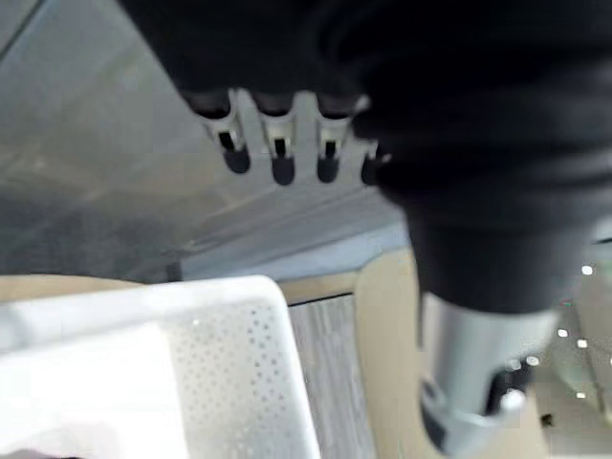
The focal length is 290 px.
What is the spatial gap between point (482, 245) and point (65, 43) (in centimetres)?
22.2

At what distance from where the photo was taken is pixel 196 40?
0.217 ft

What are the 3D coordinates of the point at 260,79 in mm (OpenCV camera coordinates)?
(-14, -42, 78)

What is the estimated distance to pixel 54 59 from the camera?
6.34 inches

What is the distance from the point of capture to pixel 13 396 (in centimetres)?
16.3

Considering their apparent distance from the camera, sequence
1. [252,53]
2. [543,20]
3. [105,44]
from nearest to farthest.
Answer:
[543,20] < [252,53] < [105,44]

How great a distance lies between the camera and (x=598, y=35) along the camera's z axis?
34 millimetres

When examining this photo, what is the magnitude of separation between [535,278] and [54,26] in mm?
228

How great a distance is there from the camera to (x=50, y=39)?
15.1 cm

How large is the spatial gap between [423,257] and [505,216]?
20mm

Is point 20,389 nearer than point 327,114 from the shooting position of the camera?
No

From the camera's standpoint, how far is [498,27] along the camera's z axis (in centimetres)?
3.9

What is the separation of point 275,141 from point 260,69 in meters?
0.062

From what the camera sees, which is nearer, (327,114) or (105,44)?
(327,114)

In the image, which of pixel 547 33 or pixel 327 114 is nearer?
pixel 547 33

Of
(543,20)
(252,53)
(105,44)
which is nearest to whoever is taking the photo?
(543,20)

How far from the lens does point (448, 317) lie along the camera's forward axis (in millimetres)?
62

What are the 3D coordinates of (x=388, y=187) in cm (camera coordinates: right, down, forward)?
(1.6, -1.0, 6.1)

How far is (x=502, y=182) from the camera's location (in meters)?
0.045

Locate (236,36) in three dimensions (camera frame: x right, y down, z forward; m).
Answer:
(-0.016, -0.043, 0.062)

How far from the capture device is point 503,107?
1.63 inches
